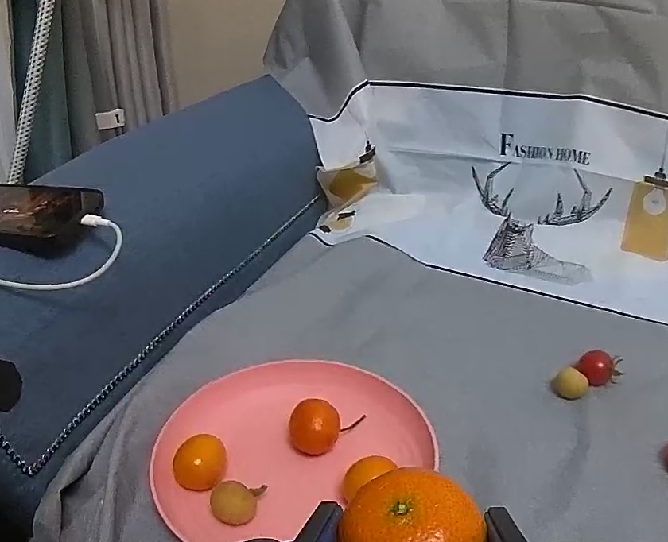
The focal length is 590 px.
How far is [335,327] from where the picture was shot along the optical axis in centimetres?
55.3

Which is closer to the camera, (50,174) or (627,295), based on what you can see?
(50,174)

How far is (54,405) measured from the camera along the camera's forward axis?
1.270 ft

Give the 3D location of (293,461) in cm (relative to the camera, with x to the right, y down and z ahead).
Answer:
(-3.0, 13.4, 40.9)

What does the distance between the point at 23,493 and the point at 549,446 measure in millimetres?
384

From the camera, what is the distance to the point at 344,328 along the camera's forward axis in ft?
1.817

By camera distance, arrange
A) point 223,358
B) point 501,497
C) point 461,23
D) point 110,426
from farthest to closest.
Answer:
point 461,23 > point 223,358 > point 110,426 > point 501,497

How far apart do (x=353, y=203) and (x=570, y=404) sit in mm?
418

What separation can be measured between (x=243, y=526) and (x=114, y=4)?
3.123 feet

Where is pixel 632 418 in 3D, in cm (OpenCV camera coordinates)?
(24.3, 11.5, 43.2)

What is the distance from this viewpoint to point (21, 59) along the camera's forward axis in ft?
2.974

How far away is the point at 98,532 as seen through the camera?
13.60 inches

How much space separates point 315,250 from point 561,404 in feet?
1.108

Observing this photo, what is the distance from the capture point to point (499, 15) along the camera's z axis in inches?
26.94

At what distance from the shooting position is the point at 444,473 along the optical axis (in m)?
0.400

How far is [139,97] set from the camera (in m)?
1.077

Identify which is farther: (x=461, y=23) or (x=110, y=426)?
(x=461, y=23)

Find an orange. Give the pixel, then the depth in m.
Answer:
[413,541], 0.112 m

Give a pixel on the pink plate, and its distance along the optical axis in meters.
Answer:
[395, 422], 0.428 meters
